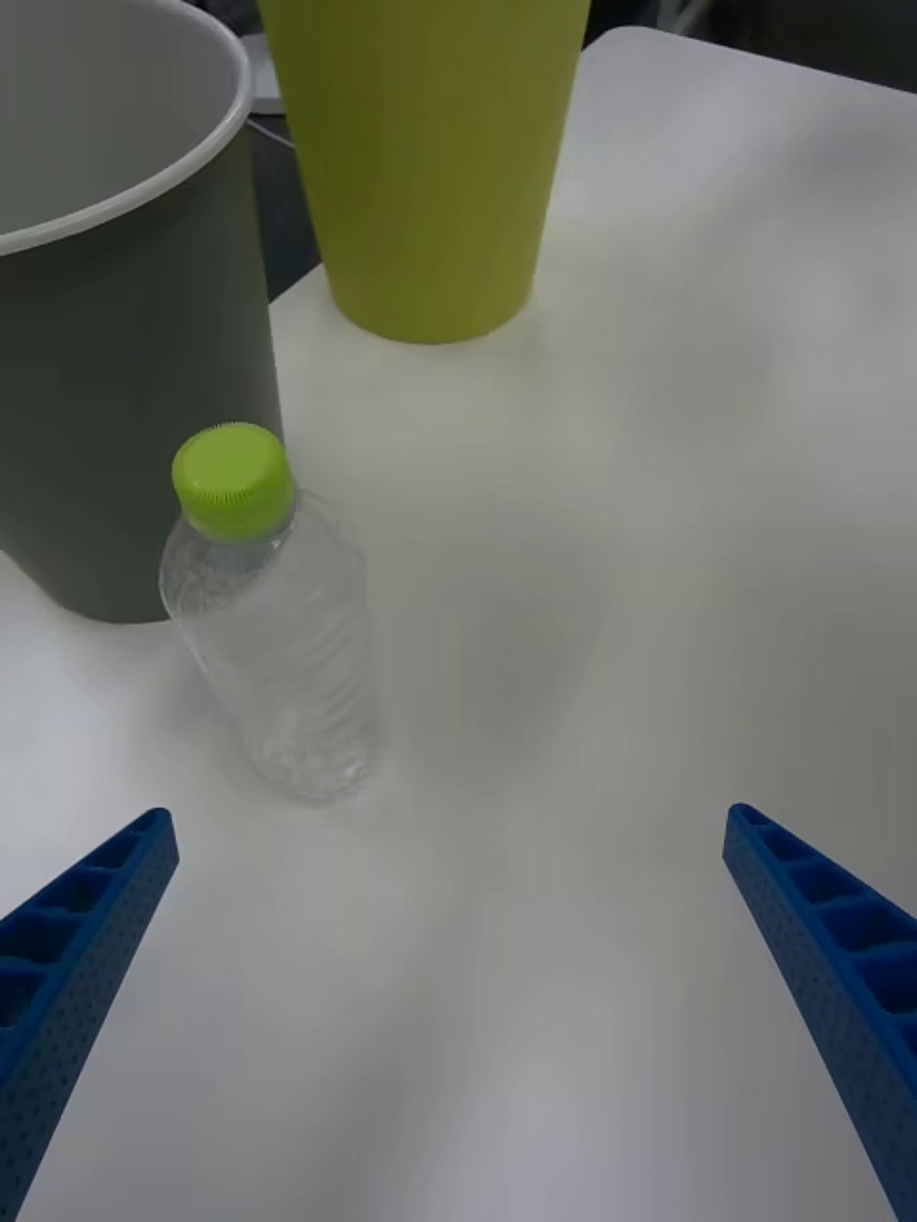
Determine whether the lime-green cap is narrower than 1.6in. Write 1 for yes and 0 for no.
1
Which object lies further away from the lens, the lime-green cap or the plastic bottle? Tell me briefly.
The plastic bottle is further.
